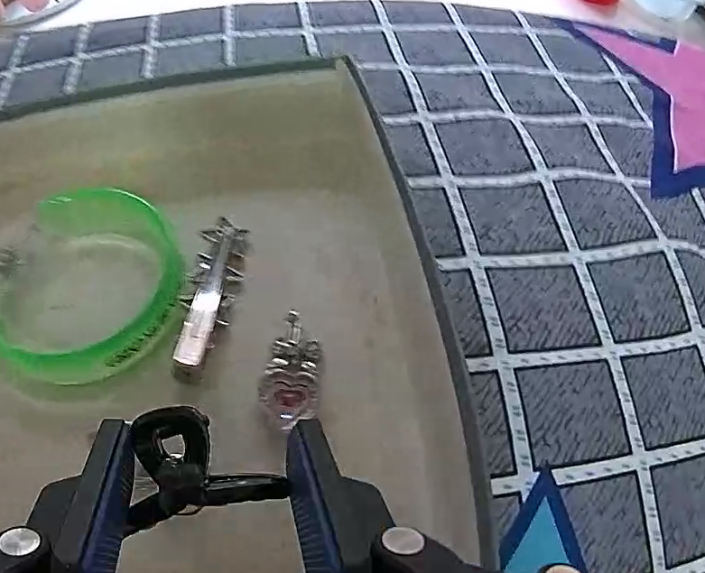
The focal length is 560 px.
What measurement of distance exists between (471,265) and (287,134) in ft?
0.29

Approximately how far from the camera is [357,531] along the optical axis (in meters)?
0.08

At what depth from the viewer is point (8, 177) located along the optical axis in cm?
20.0

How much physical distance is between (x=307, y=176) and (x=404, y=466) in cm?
11.6

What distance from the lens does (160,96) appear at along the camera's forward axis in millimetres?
201

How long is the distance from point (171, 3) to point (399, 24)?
54.03 inches

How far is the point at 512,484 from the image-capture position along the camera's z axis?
154mm

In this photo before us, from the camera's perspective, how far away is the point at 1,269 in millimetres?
165

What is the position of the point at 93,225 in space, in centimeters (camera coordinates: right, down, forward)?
(-9.5, -2.3, 18.8)

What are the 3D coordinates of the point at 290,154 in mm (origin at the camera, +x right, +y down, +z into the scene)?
(-24, -53, 218)

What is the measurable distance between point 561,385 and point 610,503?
0.139 feet

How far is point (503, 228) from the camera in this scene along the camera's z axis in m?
0.21

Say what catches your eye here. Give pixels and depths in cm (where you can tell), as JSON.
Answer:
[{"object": "checked tabletop", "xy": [629, 315], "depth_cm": 18.9}, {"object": "black hair clip", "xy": [173, 459]}]

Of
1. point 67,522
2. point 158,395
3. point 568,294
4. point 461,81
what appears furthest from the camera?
point 461,81

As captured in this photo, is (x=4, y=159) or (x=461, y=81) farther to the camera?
(x=461, y=81)

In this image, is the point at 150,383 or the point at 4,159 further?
the point at 4,159

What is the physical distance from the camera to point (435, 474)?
0.488 ft

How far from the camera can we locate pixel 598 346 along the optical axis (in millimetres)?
182
